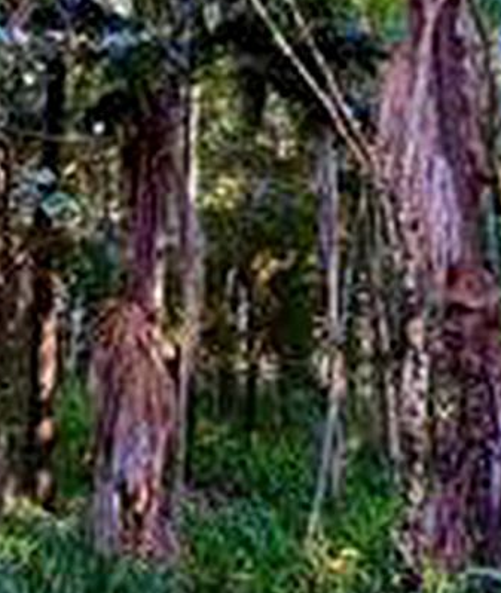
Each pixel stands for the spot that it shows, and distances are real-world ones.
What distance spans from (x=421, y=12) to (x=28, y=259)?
435cm

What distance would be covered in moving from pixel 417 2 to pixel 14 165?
2.28 meters

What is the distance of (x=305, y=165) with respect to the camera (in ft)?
49.2

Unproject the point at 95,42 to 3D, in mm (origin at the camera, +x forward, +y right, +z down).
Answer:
(9036, -1026, -1685)

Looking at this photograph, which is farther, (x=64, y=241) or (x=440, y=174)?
(x=64, y=241)

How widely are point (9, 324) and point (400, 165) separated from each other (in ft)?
16.5

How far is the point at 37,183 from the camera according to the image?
6.38 m

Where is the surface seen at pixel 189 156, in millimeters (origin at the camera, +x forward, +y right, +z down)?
(10266, -455, -1042)

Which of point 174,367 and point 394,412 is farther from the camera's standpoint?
point 174,367

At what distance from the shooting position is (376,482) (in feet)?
47.1

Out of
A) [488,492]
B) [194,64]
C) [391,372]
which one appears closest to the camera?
[488,492]

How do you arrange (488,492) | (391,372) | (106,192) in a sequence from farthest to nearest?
(106,192)
(391,372)
(488,492)

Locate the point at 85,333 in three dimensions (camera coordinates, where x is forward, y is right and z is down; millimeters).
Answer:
(15357, -1828, 406)

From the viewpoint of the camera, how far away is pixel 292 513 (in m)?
12.7

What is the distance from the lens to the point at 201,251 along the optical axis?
13595 mm

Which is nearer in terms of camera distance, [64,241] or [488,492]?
[488,492]

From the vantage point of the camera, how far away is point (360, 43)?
9.95 m

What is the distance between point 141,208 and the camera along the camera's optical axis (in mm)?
9397

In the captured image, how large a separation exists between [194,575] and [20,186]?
305cm

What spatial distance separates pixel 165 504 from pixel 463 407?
3.48 meters

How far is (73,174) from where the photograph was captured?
10.6m

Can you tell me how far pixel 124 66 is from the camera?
8946 mm

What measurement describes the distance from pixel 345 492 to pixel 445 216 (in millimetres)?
7411
